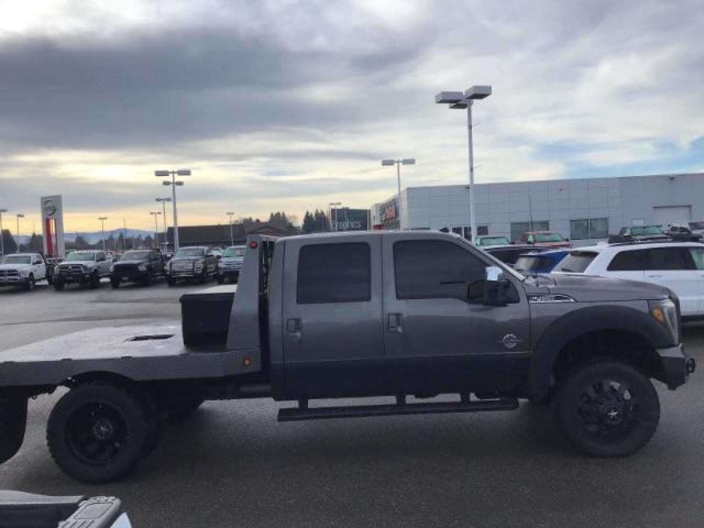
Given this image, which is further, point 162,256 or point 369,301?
point 162,256

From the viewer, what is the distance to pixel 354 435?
20.2 ft

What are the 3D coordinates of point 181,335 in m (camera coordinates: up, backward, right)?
(-0.70, -6.13, -1.65)

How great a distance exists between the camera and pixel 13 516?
213 cm

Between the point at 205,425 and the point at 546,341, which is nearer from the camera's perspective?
the point at 546,341

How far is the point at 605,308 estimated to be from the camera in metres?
5.18

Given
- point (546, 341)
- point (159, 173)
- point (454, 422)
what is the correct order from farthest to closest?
point (159, 173), point (454, 422), point (546, 341)

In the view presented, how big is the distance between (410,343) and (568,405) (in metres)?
1.41

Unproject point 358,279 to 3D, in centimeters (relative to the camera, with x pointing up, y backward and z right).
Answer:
(-13, -536, 5)

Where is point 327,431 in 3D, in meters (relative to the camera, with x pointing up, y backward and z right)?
(-1.68, -6.31, -0.24)

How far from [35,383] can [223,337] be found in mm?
1515

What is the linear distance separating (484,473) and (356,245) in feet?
7.00

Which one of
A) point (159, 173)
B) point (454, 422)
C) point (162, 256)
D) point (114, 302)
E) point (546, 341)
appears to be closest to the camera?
point (546, 341)

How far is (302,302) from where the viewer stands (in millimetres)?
5293

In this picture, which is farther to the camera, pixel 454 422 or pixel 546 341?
pixel 454 422

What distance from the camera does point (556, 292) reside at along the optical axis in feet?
17.5

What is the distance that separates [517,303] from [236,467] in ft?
9.01

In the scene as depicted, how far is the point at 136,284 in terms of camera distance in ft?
106

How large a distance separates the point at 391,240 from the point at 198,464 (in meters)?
2.57

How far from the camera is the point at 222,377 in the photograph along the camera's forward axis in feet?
17.3

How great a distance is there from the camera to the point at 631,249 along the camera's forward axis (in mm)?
10539

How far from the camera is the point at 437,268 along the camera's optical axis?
5.39 metres

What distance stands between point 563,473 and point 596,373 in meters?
0.87
